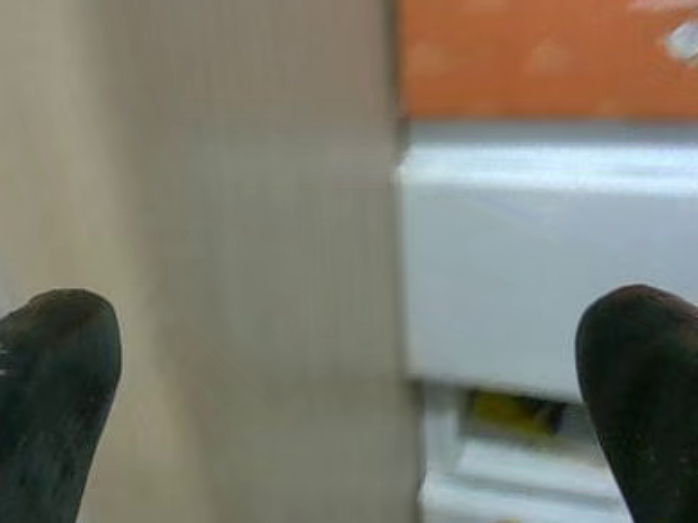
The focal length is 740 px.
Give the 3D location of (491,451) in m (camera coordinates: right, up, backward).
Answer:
(0.103, -0.138, -0.536)

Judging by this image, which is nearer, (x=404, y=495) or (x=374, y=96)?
(x=374, y=96)

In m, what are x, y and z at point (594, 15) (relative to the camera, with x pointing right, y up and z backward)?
(0.109, 0.110, -0.339)

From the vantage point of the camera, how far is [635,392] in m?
0.09

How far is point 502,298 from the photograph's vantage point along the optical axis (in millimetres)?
416

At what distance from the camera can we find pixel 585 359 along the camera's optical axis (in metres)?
0.10

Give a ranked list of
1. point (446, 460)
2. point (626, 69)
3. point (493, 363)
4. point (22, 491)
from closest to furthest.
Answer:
point (22, 491)
point (626, 69)
point (493, 363)
point (446, 460)

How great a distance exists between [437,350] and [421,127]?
5.39 inches

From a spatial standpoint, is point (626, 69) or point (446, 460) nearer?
point (626, 69)

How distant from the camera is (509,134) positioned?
38.4 centimetres

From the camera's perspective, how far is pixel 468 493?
537 mm

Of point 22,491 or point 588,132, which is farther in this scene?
point 588,132

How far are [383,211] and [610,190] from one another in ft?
0.36

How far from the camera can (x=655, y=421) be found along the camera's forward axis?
83mm

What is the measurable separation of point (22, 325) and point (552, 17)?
0.32 metres

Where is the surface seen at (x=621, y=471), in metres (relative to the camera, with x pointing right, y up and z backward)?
(0.033, -0.026, -0.091)

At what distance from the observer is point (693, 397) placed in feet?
0.25

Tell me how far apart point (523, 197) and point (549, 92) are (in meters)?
0.05

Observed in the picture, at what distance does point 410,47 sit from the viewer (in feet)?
1.21

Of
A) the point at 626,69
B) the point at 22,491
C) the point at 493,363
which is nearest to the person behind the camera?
the point at 22,491

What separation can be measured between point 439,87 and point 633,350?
0.30m

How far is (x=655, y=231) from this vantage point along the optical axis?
1.221 ft

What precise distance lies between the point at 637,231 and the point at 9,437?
0.36 metres
